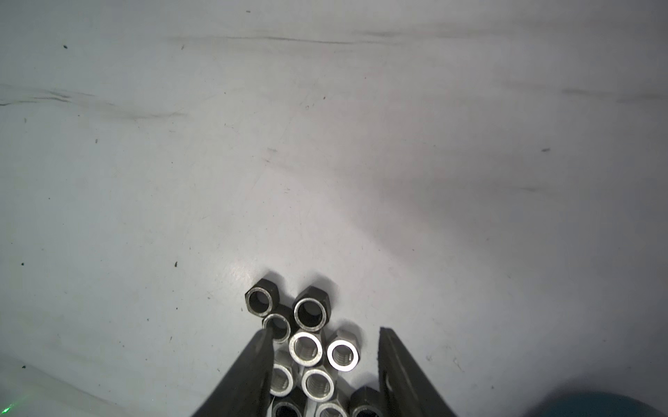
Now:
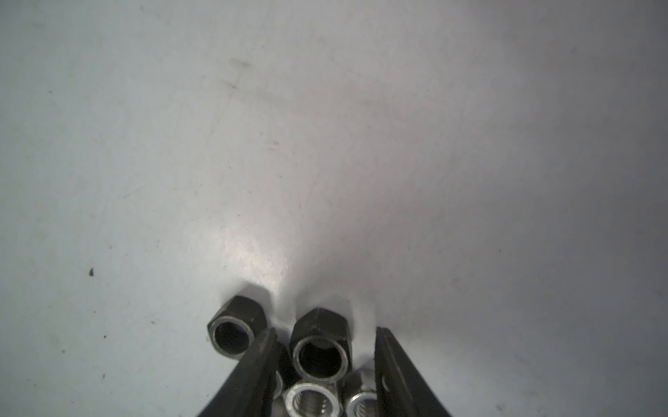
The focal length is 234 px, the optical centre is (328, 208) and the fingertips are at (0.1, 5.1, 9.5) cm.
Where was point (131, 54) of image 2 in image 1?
[217, 145]
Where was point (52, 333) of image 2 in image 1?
[143, 306]
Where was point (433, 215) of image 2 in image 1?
[374, 229]
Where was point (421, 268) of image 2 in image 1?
[370, 260]
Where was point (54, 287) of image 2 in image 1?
[151, 274]
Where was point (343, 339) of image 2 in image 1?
[323, 301]
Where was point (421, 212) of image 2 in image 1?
[367, 227]
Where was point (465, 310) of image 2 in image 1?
[398, 288]
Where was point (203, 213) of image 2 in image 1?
[246, 227]
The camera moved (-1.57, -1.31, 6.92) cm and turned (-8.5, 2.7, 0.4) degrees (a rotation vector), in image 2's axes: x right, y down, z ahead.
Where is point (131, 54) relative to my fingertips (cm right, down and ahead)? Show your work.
Match in image 1: (217, 145)
Lens distortion: small
Corrected for the turn = (217, 145) rotated by (8.5, -2.7, -0.4) degrees = (196, 105)
Disparity in x = 196 - 131 = 65 px
Pixels from centre = 196 - 328 = -132 px
Depth = (focal length × move right - pixels from centre × move ahead) / disparity = (234 × (-1.57) - (-132) × 6.92) / 65 = (-367.38 - (-913.44)) / 65 = 546.06 / 65 = 8.4 cm
Right of the camera ≈ -7.1 cm
Down from the camera ≈ -5.2 cm
From the fingertips = (right, down, depth) - fingertips = (-7.1, -5.2, 8.4) - (0.1, 5.1, 9.5) = (-7.2, -10.3, -1.1) cm
Between the fingers? no
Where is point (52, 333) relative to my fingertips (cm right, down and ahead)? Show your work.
Match in image 1: (143, 306)
Lens distortion: small
Corrected for the turn = (143, 306) rotated by (8.5, -2.7, -0.4) degrees = (135, 271)
Disparity in x = 135 - 52 = 83 px
Pixels from centre = 135 - 328 = -193 px
Depth = (focal length × move right - pixels from centre × move ahead) / disparity = (234 × (-1.57) - (-193) × 6.92) / 83 = (-367.38 - (-1335.56)) / 83 = 968.18 / 83 = 11.7 cm
Right of the camera ≈ -13.9 cm
Down from the camera ≈ 5.8 cm
From the fingertips = (right, down, depth) - fingertips = (-13.9, 5.8, 11.7) - (0.1, 5.1, 9.5) = (-14.0, 0.7, 2.2) cm
Between the fingers? no
